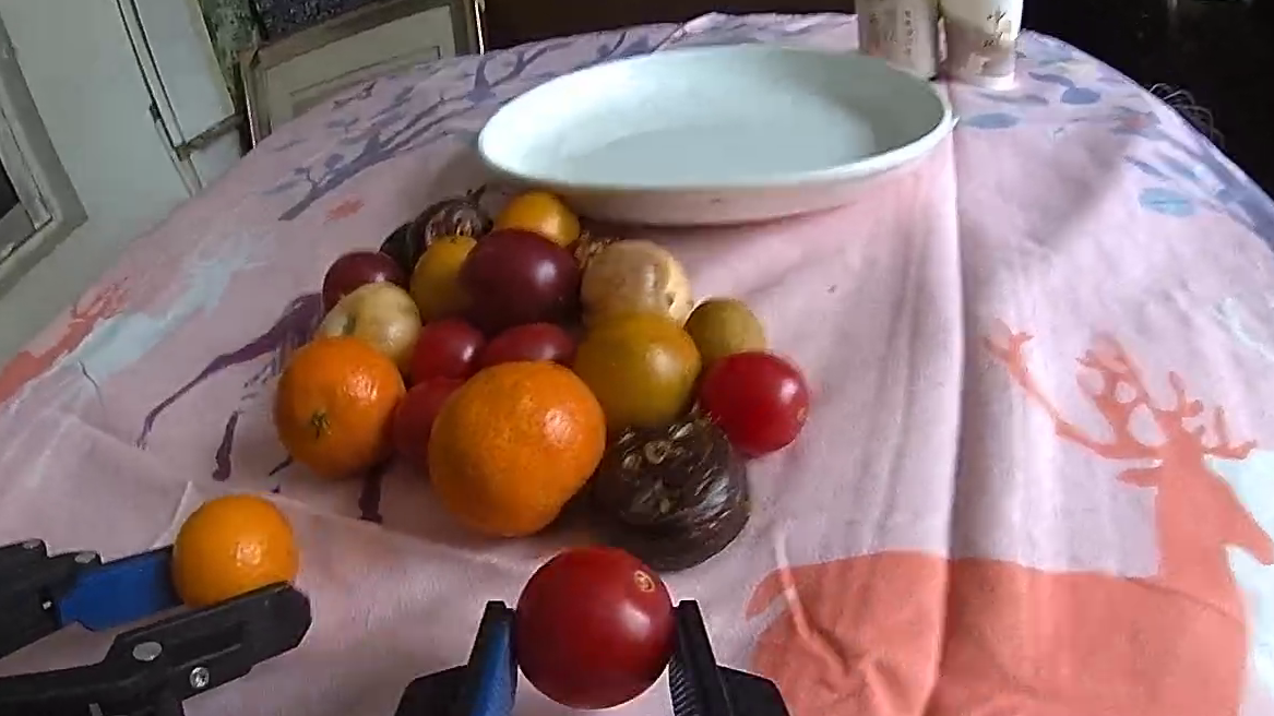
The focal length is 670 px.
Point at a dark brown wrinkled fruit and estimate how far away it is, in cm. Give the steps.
Pixel: (671, 489)
Edges: (601, 513), (745, 477)
Size in pixels = √((745 - 601)² + (513 - 477)²) = 148 px
Real size ≈ 3.6 cm
Distance = focal length · real size / size in pixels = 670 · 3.6 / 148 = 16.3 cm
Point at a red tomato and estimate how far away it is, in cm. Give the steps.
Pixel: (592, 632)
Edges: (514, 628), (674, 628)
Size in pixels = 674 - 514 = 160 px
Real size ≈ 2.7 cm
Distance = focal length · real size / size in pixels = 670 · 2.7 / 160 = 11.3 cm
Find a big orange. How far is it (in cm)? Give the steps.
Pixel: (520, 434)
Edges: (454, 514), (573, 375)
Size in pixels = √((573 - 454)² + (514 - 375)²) = 183 px
Real size ≈ 4.6 cm
Distance = focal length · real size / size in pixels = 670 · 4.6 / 183 = 16.8 cm
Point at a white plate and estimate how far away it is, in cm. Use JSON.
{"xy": [743, 129], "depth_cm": 35.4}
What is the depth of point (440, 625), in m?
0.165
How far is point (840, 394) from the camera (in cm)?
19.6
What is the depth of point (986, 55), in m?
0.363
